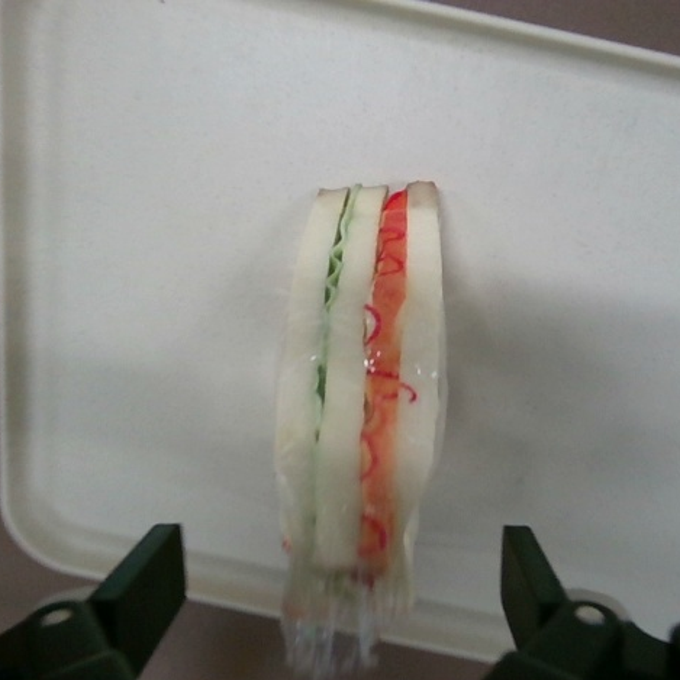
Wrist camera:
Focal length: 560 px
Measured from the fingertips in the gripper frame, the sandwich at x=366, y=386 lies 0.6 centimeters right, 4.4 centimeters up and 0.2 centimeters forward.
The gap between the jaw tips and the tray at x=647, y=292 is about 14.8 centimeters.
